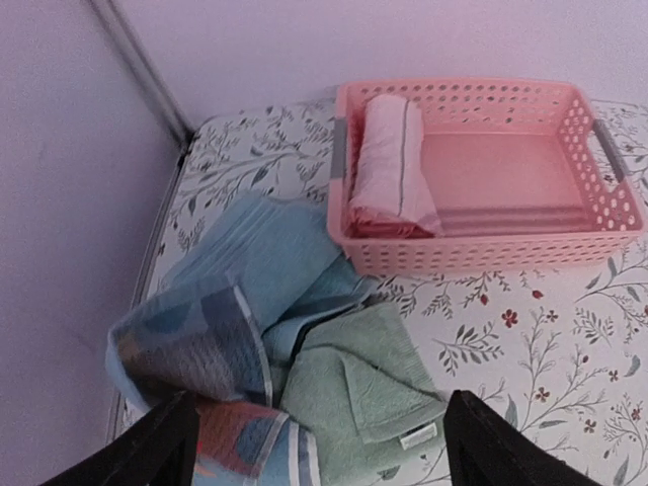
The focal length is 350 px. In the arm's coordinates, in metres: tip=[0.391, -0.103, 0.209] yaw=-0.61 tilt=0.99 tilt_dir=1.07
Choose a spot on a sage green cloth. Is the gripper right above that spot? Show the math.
Sage green cloth: pixel (358, 389)
Going straight down, the gripper lands at: (359, 418)
Gap right in the picture ≈ 0.000 m
Gap up in the picture ≈ 0.022 m
Picture right, in the arm's axes = (cos(yaw), sin(yaw)) = (cos(-0.61), sin(-0.61)) = (0.820, -0.573)
Picture up, in the arm's axes = (-sin(yaw), cos(yaw)) = (0.573, 0.820)
Move = gap right * picture right + gap up * picture up = 0.000 * (0.820, -0.573) + 0.022 * (0.573, 0.820) = (0.013, 0.018) m
Target = tip + move = (0.391, -0.103) + (0.013, 0.018) = (0.404, -0.085) m
Distance to move = sqrt(0.013^2 + 0.018^2) = 0.022 m
Lined up (within 0.02 m)? 0.022 >= 0.02, so no
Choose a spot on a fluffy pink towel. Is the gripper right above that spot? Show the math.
Fluffy pink towel: pixel (392, 203)
Going straight down, the gripper lands at: (359, 418)
Gap right in the picture ≈ 0.039 m
Gap up in the picture ≈ 0.173 m
Picture right, in the arm's axes = (cos(yaw), sin(yaw)) = (cos(-0.61), sin(-0.61)) = (0.820, -0.573)
Picture up, in the arm's axes = (-sin(yaw), cos(yaw)) = (0.573, 0.820)
Move = gap right * picture right + gap up * picture up = 0.039 * (0.820, -0.573) + 0.173 * (0.573, 0.820) = (0.131, 0.120) m
Target = tip + move = (0.391, -0.103) + (0.131, 0.120) = (0.522, 0.017) m
Distance to move = sqrt(0.131^2 + 0.120^2) = 0.178 m
Lined up (within 0.02 m)? 0.178 >= 0.02, so no
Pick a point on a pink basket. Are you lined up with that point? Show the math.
Pink basket: pixel (524, 201)
Going straight down, the gripper lands at: (359, 418)
Gap right in the picture ≈ 0.194 m
Gap up in the picture ≈ 0.200 m
Picture right, in the arm's axes = (cos(yaw), sin(yaw)) = (cos(-0.61), sin(-0.61)) = (0.820, -0.573)
Picture up, in the arm's axes = (-sin(yaw), cos(yaw)) = (0.573, 0.820)
Move = gap right * picture right + gap up * picture up = 0.194 * (0.820, -0.573) + 0.200 * (0.573, 0.820) = (0.274, 0.053) m
Target = tip + move = (0.391, -0.103) + (0.274, 0.053) = (0.665, -0.050) m
Distance to move = sqrt(0.274^2 + 0.053^2) = 0.279 m
Lined up (within 0.02 m)? 0.279 >= 0.02, so no
